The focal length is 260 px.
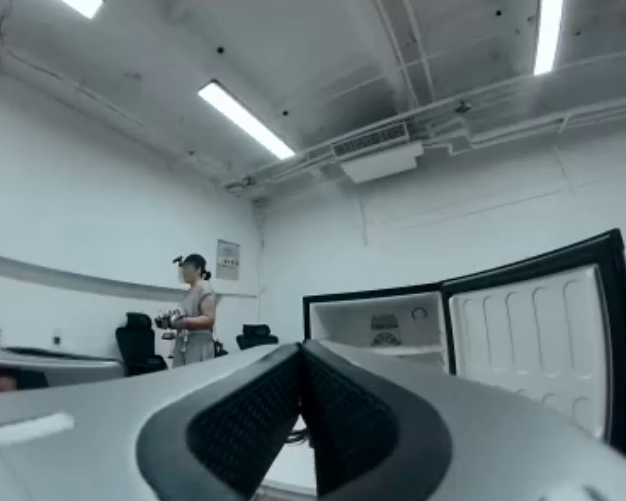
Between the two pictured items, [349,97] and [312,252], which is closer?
[349,97]

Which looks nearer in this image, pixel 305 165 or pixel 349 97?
pixel 349 97

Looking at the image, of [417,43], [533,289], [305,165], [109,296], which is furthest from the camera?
[305,165]

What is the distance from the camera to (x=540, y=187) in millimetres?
2384

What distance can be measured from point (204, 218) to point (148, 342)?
176.1cm

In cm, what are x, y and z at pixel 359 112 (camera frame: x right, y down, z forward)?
(58.6, -168.5, 285.7)

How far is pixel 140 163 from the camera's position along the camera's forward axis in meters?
2.61

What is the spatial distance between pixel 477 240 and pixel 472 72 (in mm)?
2015

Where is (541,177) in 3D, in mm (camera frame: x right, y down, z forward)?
(2718, -791, 2377)

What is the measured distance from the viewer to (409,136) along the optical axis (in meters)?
2.50

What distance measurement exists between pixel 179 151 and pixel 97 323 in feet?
7.04

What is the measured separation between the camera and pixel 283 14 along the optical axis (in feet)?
5.26

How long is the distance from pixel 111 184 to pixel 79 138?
62.3 centimetres

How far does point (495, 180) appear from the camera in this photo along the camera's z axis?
265.5 cm

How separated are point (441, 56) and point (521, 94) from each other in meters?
1.12

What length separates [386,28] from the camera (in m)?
1.65

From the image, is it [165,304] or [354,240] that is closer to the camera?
[165,304]

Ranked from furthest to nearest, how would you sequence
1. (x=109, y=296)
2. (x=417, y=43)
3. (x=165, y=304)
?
(x=165, y=304)
(x=109, y=296)
(x=417, y=43)

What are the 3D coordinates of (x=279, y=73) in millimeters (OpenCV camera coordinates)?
(-335, -1785, 2227)

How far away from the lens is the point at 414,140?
2.66 meters

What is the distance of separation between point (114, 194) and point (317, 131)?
258.2cm

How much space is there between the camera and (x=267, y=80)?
2.29 meters

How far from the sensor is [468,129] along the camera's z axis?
7.886 feet
